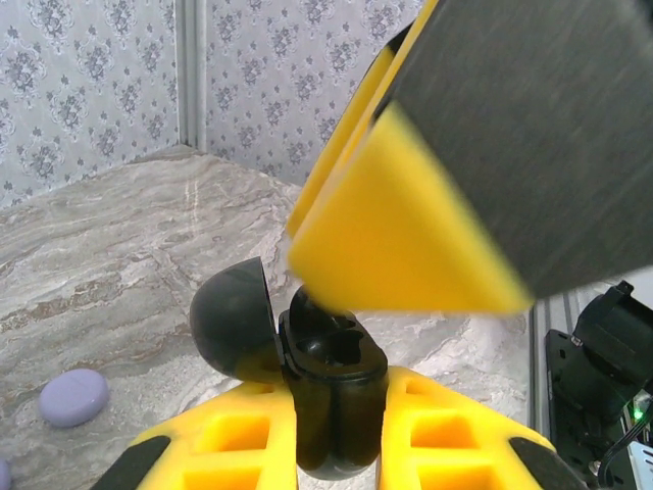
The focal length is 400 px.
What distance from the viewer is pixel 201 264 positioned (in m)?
0.52

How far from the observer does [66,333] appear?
397 millimetres

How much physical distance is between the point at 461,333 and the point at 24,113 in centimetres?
66.2

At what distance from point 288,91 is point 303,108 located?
0.141 ft

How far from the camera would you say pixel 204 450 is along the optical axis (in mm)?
62

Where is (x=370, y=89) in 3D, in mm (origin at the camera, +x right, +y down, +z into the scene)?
(11, -44, 113)

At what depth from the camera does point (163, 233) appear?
563 mm

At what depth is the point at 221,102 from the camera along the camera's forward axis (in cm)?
82.2

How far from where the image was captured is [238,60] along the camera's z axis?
0.77 metres

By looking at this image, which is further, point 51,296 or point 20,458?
point 51,296

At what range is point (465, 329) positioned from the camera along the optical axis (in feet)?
1.67

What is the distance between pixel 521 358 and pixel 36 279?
57.5 centimetres

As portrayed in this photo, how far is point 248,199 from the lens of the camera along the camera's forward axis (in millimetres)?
682

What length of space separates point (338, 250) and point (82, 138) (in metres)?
0.73

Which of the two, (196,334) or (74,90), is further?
(74,90)

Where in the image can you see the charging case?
[332,357]

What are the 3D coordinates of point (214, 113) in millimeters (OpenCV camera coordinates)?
(-246, -278, 841)

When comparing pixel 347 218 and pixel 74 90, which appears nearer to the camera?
pixel 347 218
